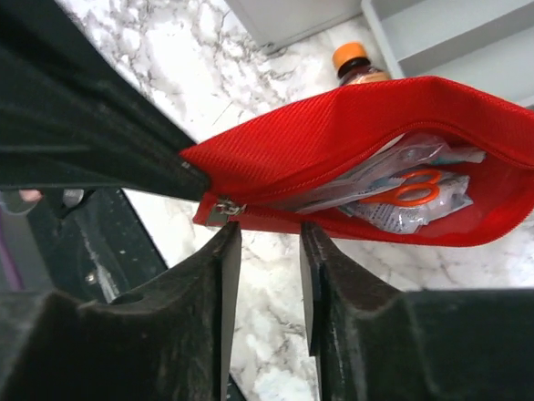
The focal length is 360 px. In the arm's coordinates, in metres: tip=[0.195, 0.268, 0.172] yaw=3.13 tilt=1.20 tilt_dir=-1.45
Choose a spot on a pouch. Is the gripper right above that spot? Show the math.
Pouch: at (377, 127)
Spot straight below the gripper: (270, 228)
Error right in the picture ≈ 0.048 m
Error up in the picture ≈ 0.032 m
Picture right, in the arm's axes = (cos(yaw), sin(yaw)) = (cos(3.13), sin(3.13)) = (-1.000, 0.012)
Picture up, in the arm's axes = (-sin(yaw), cos(yaw)) = (-0.012, -1.000)
Move = error right × picture right + error up × picture up = 0.048 × (-1.000, 0.012) + 0.032 × (-0.012, -1.000) = (-0.048, -0.031) m
Target = tip + move = (0.195, 0.268) + (-0.048, -0.031) = (0.147, 0.237) m
Distance to move = √((-0.048)² + (-0.031)²) = 0.057 m
Lined up (within 0.02 m)? 0.057 ≥ 0.02, so no
